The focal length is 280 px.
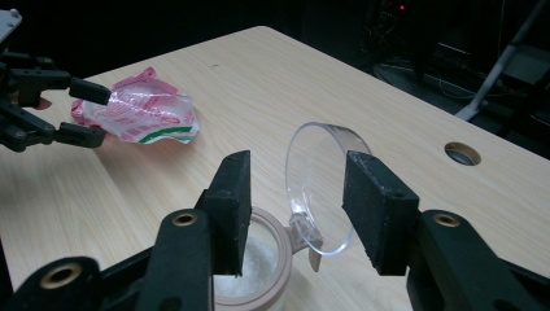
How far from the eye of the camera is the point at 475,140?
1.411 ft

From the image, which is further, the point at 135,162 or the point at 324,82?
the point at 324,82

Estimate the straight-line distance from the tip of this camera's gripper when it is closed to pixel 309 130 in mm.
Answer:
71

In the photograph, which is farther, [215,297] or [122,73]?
[122,73]

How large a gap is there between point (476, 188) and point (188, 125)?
0.388m

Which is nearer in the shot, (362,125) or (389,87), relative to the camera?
(362,125)

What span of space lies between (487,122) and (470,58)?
622mm

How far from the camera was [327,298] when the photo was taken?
263mm

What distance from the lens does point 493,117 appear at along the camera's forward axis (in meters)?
1.463

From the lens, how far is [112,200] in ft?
1.086

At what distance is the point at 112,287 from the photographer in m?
0.062

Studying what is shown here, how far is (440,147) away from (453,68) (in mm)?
1782

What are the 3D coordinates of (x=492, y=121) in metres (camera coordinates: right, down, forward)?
(1.121, -0.176, 1.440)

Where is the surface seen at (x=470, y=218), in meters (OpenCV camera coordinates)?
(0.232, 0.075, 0.332)

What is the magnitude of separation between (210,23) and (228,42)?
60.4 cm

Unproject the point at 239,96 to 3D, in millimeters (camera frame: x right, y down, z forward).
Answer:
(-61, -102, 490)

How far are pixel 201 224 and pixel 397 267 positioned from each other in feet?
0.174

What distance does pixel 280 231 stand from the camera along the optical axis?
0.681 ft

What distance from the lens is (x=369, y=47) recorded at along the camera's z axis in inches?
69.97

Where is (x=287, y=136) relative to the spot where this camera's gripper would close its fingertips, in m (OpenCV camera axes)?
(0.010, -0.034, 0.308)

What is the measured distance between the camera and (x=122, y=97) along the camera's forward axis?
0.397 metres

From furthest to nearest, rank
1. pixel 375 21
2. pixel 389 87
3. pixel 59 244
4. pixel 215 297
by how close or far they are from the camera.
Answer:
pixel 375 21, pixel 389 87, pixel 59 244, pixel 215 297

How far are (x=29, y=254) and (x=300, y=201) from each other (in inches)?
11.17

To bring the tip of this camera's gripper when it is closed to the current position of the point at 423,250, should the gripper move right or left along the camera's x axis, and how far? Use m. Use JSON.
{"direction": "right", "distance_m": 0.026}

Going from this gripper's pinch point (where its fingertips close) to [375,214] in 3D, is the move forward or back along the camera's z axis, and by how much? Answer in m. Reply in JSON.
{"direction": "back", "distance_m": 0.035}

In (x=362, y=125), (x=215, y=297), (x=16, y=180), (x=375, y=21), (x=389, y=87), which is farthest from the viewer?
(x=375, y=21)

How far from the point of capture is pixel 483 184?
0.369m
